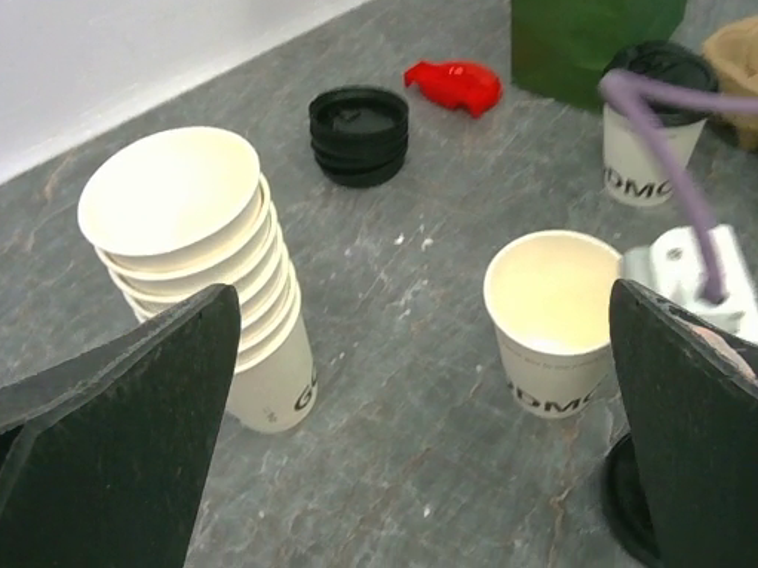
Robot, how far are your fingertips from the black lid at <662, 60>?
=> ~41.8 centimetres
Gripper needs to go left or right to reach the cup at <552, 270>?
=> right
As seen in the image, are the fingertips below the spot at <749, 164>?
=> yes
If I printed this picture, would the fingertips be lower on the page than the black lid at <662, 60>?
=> yes
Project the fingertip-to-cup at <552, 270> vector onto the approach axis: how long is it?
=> ~15.6 centimetres
